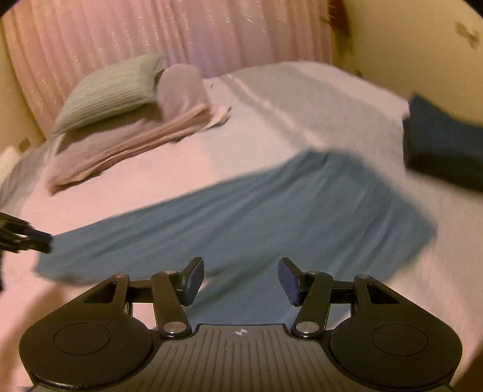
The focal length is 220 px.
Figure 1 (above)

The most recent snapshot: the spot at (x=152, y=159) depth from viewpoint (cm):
62
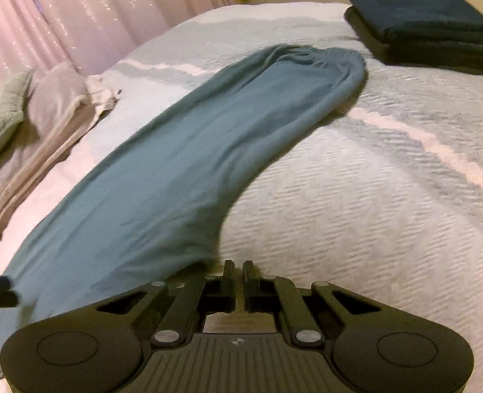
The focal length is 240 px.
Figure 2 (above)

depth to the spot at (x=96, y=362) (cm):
4
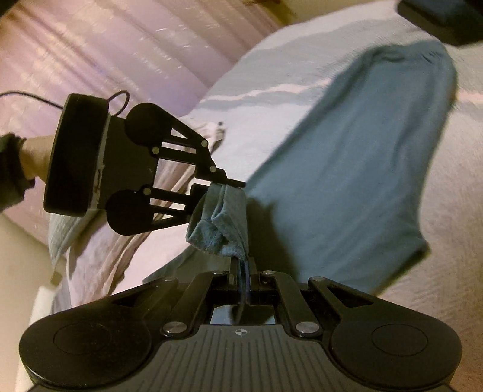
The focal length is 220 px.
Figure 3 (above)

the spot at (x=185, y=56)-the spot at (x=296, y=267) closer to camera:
spot at (x=296, y=267)
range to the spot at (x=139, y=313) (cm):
6
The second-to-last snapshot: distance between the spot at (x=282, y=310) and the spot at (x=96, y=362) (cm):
6
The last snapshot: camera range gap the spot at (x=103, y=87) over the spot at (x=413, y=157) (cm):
99
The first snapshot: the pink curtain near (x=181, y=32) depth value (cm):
123
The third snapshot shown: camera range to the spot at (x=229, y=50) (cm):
140
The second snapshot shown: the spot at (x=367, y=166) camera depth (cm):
19
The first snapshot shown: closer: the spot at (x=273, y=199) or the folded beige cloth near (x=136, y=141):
spot at (x=273, y=199)
